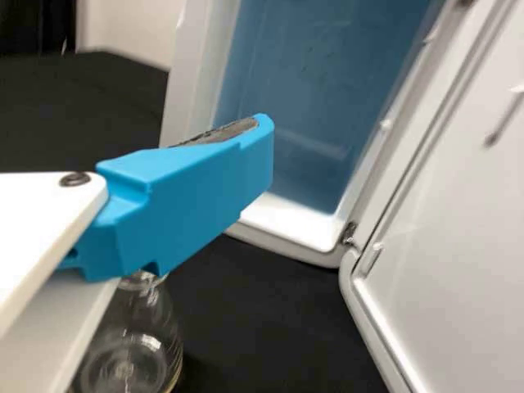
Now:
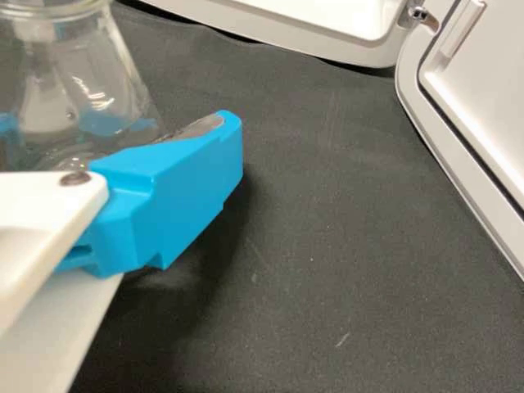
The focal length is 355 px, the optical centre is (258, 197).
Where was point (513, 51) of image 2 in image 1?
[395, 279]
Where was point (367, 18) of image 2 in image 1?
[323, 235]
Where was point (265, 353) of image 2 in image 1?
out of view
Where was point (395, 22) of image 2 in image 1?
[338, 243]
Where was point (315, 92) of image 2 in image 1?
[287, 281]
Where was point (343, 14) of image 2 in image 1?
[308, 231]
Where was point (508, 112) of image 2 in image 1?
[395, 314]
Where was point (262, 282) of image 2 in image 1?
out of view
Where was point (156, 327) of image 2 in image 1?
out of view
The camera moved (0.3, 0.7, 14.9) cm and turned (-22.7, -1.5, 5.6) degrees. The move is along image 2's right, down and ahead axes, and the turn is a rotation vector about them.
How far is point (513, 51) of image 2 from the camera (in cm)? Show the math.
In image 1: (395, 279)
Lens distortion: small
Without the rotation = (395, 279) rotated by (22.7, 1.5, -5.6) degrees = (406, 122)
Parallax in x = 406 - 513 = -107 px
Pixels from centre = 406 - 258 = 148 px
Depth = (focal length * move right - pixels from centre * move ahead) / parallax = (355 * 0.3 - 148 * 14.9) / (-107) = (106.5 - 2205.2) / (-107) = -2098.7 / (-107) = 19.6 cm
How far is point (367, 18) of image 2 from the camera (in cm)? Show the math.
In image 1: (323, 235)
Lens distortion: small
Without the rotation = (323, 235) rotated by (22.7, 1.5, -5.6) degrees = (332, 84)
Parallax in y = 84 - 18 = 66 px
Pixels from centre = 84 - 197 = -113 px
Depth = (focal length * move down - pixels from centre * move ahead) / parallax = (355 * 0.7 - (-113) * 14.9) / 66 = (248.5 - (-1683.7)) / 66 = 1932.2 / 66 = 29.3 cm
